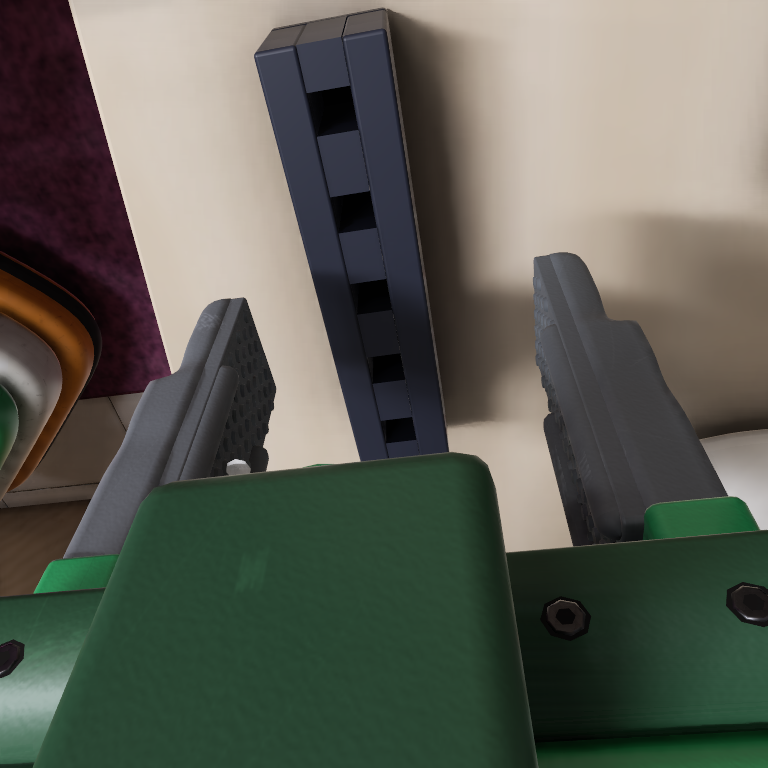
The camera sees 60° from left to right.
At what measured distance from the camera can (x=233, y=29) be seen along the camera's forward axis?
170mm

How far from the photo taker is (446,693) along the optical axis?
4.0cm

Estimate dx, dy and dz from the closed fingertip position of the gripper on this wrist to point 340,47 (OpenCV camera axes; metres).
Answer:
(-0.012, -0.060, -0.012)

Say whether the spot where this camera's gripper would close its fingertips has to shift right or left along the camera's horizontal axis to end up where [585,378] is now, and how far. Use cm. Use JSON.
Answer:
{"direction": "right", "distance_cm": 3.1}

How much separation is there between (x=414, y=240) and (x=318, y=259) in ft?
0.085

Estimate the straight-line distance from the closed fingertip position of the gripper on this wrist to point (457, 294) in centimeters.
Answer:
6.6

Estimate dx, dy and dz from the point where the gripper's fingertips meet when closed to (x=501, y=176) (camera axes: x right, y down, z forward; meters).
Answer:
(0.032, -0.047, 0.036)

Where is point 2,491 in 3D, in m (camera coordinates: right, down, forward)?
(-0.584, 0.165, 1.016)

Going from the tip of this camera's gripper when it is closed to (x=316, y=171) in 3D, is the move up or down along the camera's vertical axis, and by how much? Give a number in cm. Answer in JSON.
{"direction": "up", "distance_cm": 3.9}

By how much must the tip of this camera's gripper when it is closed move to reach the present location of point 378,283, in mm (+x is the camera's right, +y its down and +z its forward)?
(-4, -17, 42)

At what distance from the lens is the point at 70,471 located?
1.298 metres

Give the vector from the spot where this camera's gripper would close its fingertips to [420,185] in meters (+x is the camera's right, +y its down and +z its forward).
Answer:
(0.008, -0.045, 0.038)

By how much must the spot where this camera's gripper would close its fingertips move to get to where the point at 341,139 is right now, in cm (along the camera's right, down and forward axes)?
(-1.3, -4.5, 0.0)

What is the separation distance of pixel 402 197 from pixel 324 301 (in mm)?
37

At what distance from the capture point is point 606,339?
0.116m

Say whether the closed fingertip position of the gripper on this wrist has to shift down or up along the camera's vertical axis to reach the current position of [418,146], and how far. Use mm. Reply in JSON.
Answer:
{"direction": "up", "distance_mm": 54}

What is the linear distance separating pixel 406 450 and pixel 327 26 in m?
0.125

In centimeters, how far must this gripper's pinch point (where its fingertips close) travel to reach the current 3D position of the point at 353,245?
3.0

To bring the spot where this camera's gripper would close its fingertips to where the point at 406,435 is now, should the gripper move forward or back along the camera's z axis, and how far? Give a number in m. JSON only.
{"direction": "forward", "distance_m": 0.061}

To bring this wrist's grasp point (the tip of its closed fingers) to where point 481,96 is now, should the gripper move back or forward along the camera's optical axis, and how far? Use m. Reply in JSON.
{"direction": "forward", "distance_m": 0.022}
